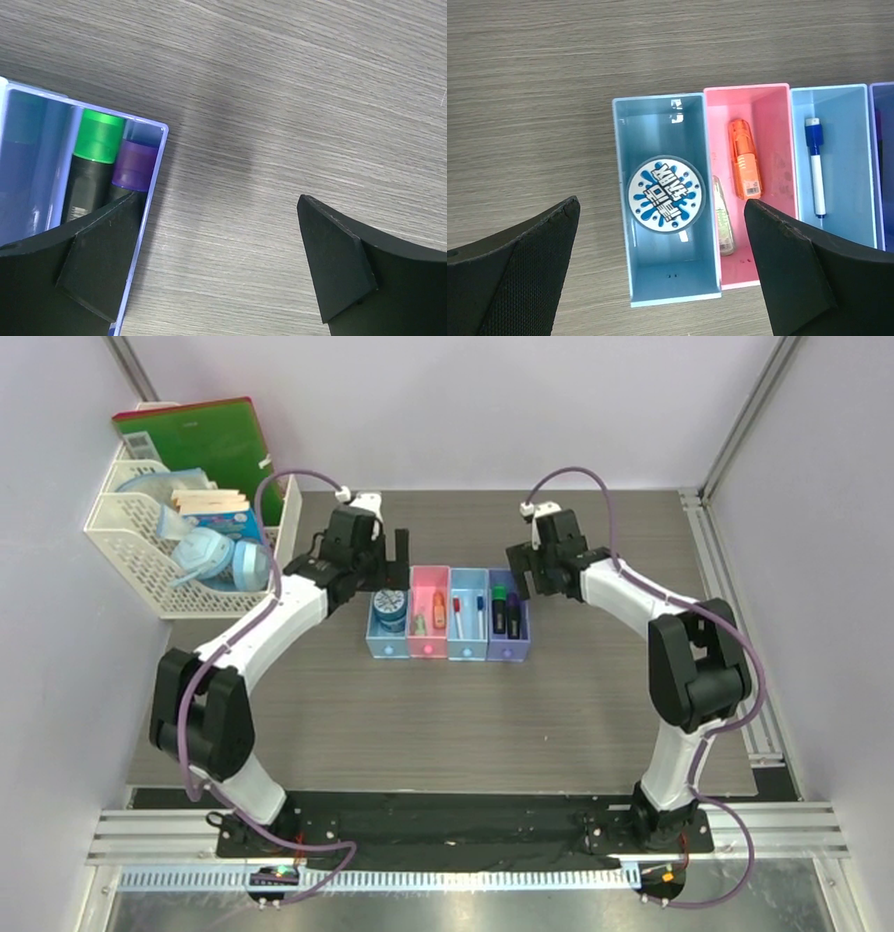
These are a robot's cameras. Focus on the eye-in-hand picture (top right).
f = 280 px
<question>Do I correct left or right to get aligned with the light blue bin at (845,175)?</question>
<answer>The answer is right.</answer>
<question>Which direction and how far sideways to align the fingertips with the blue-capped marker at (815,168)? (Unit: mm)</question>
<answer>168 mm to the right or so.</answer>
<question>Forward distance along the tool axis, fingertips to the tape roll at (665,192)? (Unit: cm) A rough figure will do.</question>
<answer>About 4 cm, forward only.</answer>
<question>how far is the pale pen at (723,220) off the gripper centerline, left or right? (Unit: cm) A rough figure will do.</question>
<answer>Estimate: 6 cm to the right.</answer>
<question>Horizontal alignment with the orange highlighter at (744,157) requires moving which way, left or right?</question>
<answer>Easy: right.</answer>
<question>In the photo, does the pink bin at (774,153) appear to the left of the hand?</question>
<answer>no</answer>
